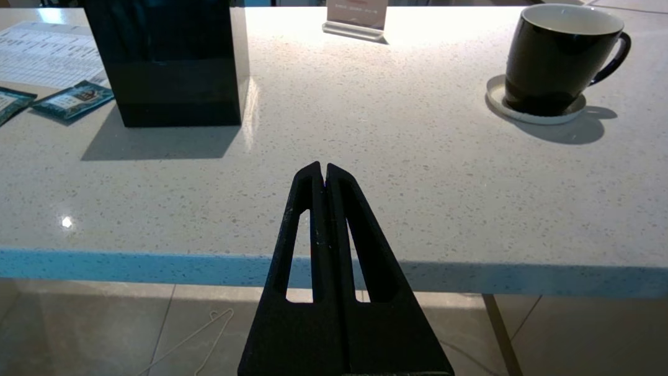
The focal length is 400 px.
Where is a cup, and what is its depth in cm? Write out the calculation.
Pixel: (558, 58)
Endpoints: (560, 114), (573, 5)
Apparent size = √((573 - 560)² + (114 - 5)²) = 110 px
Physical size ≈ 11.8 cm
Distance = focal length × physical size / apparent size = 400 × 11.8 / 110 = 42.9 cm
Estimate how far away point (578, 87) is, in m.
0.423
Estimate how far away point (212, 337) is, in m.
1.243
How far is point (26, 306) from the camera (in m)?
1.342
